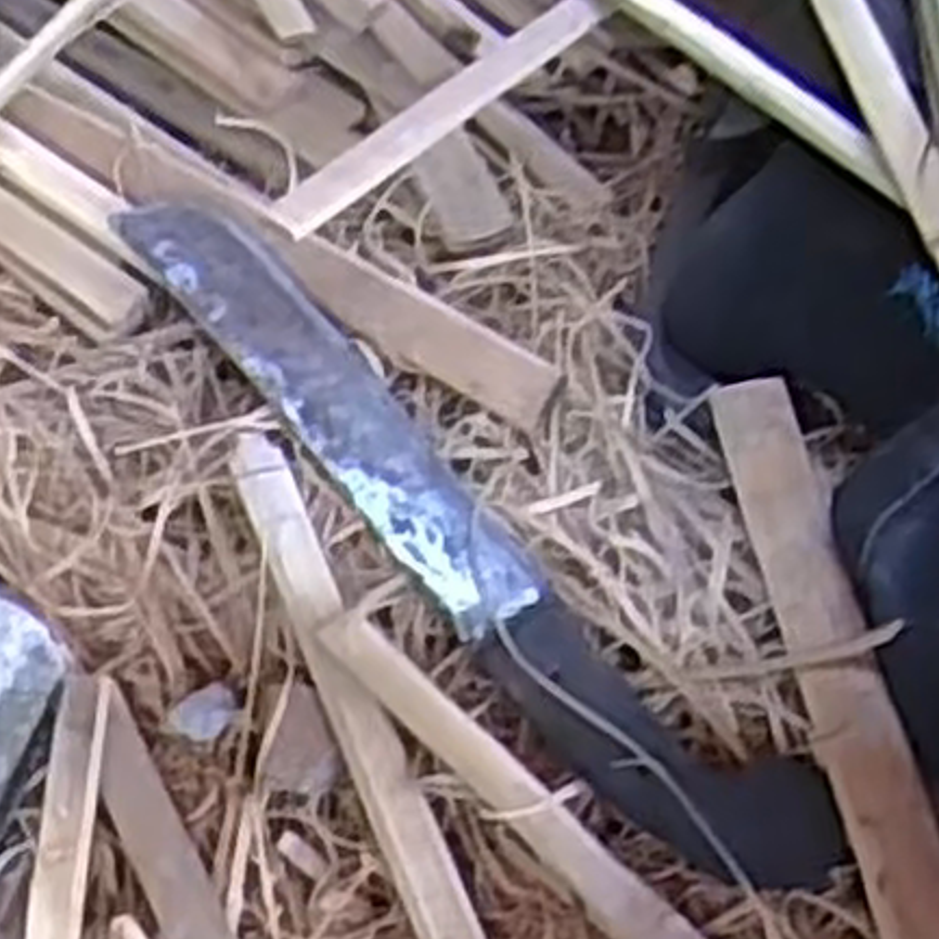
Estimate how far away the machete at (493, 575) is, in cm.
64.9
